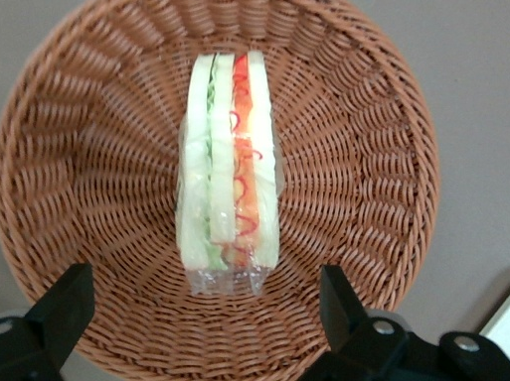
(1) Which half of the photo should I crop off to remove the part of the basket at (67, 154), right or left? Answer in JSON.
Solution: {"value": "left"}
(2) If the camera were level and pointing due south, would the basket at (67, 154) be toward the west or east? Answer in JSON.
Solution: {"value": "east"}
